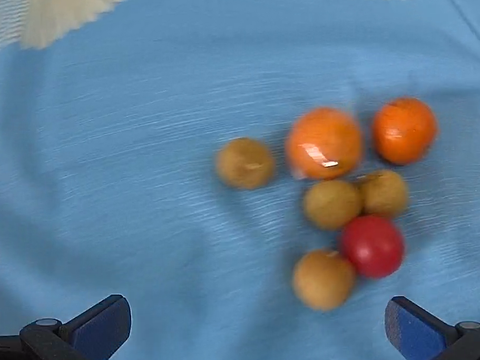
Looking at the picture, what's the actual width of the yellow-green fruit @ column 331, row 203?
1.1 in.
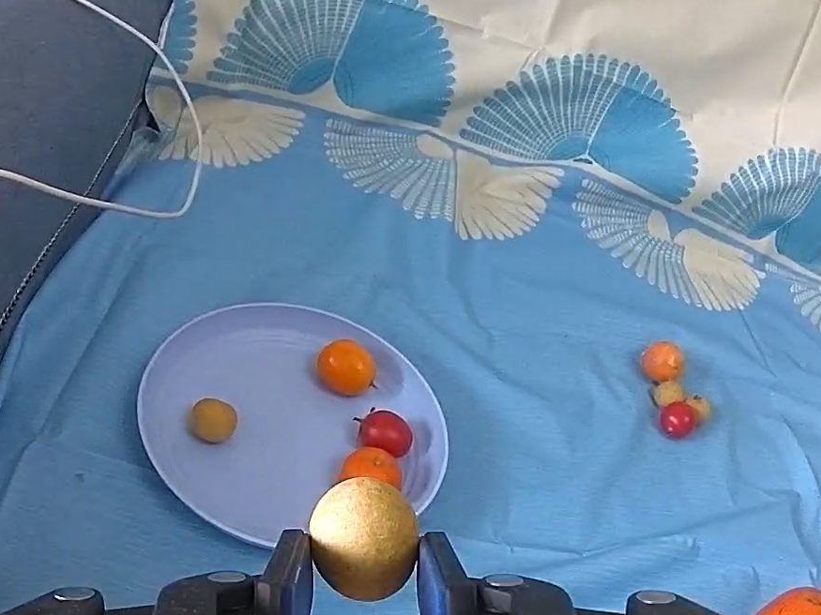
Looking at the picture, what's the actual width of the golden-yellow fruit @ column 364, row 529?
0.9 in.
